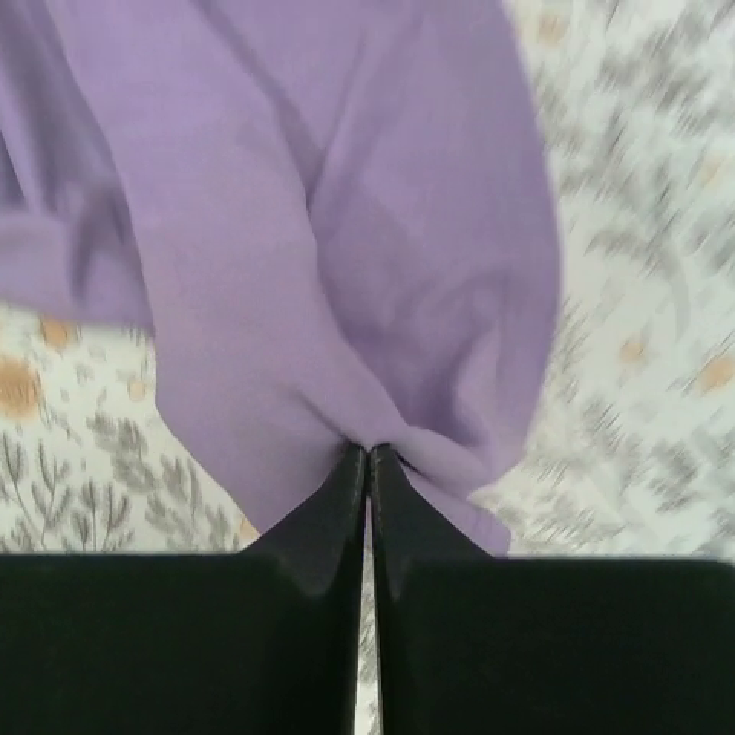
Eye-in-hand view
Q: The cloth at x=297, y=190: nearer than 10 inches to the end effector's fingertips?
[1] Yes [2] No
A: 1
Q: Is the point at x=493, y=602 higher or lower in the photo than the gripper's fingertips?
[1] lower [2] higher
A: 1
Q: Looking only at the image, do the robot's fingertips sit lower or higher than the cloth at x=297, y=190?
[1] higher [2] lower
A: 2
